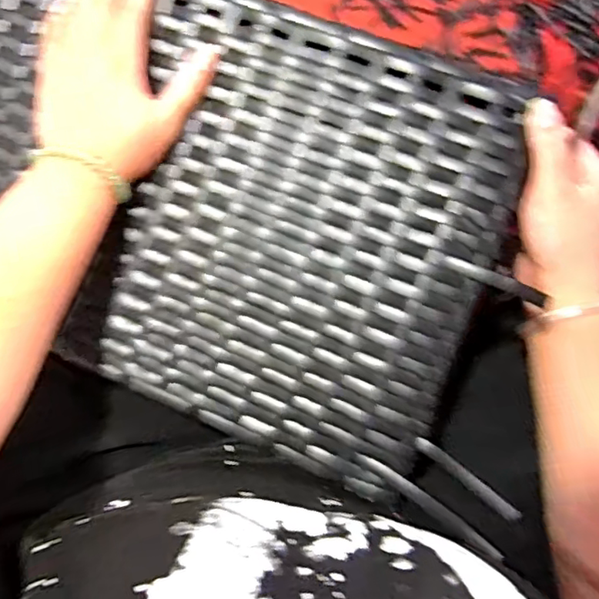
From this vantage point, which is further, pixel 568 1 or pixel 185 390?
pixel 568 1

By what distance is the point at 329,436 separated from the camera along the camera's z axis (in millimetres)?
393

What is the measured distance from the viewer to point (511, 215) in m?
0.38

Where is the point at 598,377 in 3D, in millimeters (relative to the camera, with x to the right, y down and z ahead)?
(177, 44, 362)

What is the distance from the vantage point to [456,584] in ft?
0.89

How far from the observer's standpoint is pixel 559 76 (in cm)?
105.7

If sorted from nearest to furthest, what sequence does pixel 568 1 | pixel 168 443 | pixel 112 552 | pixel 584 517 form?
1. pixel 112 552
2. pixel 584 517
3. pixel 168 443
4. pixel 568 1

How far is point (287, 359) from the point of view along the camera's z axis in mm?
393

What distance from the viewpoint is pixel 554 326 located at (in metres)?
0.38

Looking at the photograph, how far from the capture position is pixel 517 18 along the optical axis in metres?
1.08

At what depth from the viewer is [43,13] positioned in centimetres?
38.1

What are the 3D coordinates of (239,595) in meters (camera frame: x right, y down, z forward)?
(-0.025, 0.112, 0.232)

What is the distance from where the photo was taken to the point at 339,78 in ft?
1.25

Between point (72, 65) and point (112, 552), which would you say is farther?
point (72, 65)

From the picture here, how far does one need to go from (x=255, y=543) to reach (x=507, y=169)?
26.7 centimetres

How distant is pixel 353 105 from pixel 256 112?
67mm

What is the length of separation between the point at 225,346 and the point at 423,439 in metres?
0.14

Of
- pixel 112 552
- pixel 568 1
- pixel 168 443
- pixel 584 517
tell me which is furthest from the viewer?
pixel 568 1

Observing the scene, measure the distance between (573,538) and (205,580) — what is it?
239mm

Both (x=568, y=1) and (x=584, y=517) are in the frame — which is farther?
(x=568, y=1)

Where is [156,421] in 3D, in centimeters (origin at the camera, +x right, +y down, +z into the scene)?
(-10.7, 8.6, 42.1)

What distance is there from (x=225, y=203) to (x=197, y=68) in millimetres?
95

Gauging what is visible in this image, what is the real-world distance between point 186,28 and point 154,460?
312 mm
